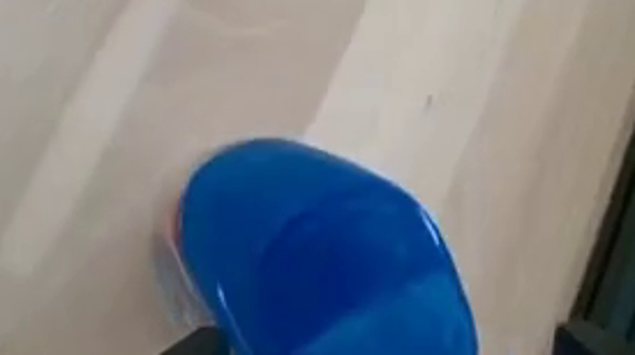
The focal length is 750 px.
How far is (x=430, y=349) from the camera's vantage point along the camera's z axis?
121 mm

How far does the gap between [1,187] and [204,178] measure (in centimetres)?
7.5

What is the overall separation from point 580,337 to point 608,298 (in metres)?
0.14

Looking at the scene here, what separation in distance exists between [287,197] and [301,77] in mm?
92

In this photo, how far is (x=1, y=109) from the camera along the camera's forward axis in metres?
0.19

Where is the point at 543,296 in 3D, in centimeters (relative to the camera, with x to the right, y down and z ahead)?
(7.0, 3.7, 22.5)

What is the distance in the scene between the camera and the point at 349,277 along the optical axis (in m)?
0.12

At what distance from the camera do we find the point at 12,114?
0.630ft

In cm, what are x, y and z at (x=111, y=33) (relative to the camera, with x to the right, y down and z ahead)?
(-5.5, -3.8, 20.4)

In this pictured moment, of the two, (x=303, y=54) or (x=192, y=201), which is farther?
(x=303, y=54)

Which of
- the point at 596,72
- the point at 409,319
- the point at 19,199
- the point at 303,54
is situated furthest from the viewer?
the point at 596,72

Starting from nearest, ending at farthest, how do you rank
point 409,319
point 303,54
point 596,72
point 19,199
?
point 409,319, point 19,199, point 303,54, point 596,72

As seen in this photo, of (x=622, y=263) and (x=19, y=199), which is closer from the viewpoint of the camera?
(x=19, y=199)

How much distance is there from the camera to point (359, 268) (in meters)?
0.12

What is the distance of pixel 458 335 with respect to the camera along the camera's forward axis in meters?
0.12

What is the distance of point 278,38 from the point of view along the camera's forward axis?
21.7 centimetres

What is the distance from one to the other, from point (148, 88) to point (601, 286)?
147mm

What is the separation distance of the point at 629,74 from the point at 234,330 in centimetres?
18.3

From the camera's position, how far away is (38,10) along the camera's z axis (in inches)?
7.84

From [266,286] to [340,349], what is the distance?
16mm

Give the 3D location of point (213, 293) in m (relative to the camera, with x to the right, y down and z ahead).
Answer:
(-0.018, 0.021, 0.130)

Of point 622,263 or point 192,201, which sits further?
point 622,263

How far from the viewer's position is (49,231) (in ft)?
0.62
